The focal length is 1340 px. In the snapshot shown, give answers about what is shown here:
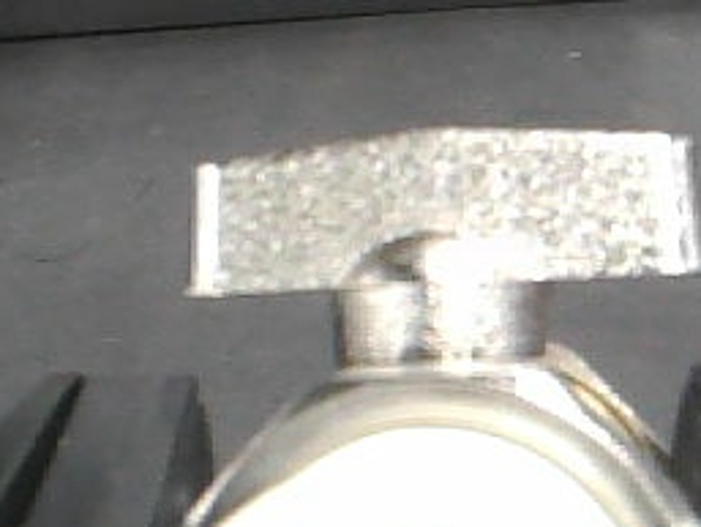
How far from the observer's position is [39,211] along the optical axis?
0.820m

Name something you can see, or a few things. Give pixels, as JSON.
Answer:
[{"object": "valve", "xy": [445, 219]}]

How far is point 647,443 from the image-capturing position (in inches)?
4.44

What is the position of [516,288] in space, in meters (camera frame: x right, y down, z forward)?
(0.015, 0.002, 0.126)

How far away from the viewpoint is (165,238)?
0.787 meters

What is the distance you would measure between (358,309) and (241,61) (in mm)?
847

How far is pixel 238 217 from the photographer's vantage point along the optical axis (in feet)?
0.738

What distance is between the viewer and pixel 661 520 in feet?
0.325

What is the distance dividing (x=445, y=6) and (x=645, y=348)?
395 millimetres

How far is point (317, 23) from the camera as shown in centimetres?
99.3

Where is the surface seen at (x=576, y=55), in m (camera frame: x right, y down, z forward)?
(0.157, -0.143, 0.923)

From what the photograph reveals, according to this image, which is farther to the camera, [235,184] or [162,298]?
[162,298]

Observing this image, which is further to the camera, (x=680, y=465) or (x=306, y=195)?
(x=306, y=195)

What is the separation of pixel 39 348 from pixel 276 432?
63.3 cm

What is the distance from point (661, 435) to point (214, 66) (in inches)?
17.76

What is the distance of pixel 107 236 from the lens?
0.794 metres

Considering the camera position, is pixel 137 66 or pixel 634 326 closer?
pixel 634 326

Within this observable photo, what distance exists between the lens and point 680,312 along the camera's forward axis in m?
0.704
